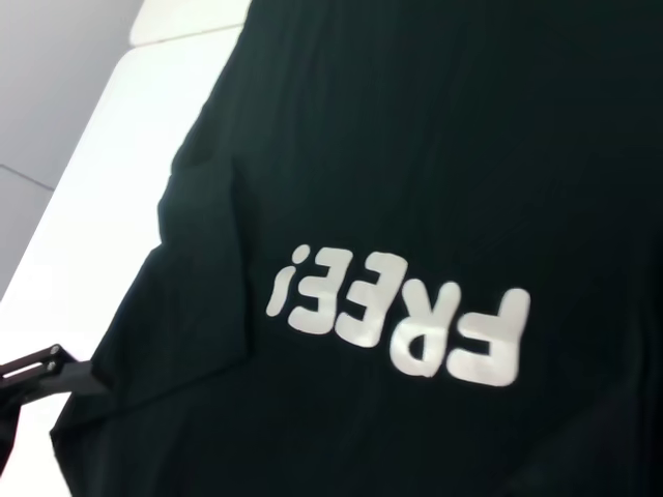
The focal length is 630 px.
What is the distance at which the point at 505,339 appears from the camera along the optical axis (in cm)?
28.5

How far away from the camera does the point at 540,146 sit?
1.029 feet

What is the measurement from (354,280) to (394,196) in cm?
5.4

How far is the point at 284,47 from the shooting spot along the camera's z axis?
1.646 ft

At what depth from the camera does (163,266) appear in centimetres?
47.7

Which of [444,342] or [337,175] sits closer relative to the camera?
[444,342]

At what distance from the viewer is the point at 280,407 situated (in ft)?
1.164

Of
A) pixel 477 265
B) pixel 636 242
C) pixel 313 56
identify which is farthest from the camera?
pixel 313 56

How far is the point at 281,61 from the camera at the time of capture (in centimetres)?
49.7

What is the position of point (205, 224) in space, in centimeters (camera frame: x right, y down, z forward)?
(-9.8, -1.9, 46.7)

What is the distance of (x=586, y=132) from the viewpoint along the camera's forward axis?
0.986ft

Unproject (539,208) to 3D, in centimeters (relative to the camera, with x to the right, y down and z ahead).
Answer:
(9.6, -2.0, 30.1)

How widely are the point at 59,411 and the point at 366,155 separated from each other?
0.323m

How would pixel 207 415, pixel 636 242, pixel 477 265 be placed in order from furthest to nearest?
pixel 207 415 > pixel 477 265 > pixel 636 242

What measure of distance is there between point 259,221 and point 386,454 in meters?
0.195

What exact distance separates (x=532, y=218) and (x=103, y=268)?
1.278ft

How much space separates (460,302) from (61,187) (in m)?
0.520

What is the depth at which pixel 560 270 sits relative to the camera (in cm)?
28.1

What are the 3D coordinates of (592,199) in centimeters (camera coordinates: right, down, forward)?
(11.5, -2.3, 28.5)

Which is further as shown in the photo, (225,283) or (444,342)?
(225,283)

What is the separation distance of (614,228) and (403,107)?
160 mm

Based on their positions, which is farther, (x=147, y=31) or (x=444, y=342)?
(x=147, y=31)

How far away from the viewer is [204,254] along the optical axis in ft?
1.495
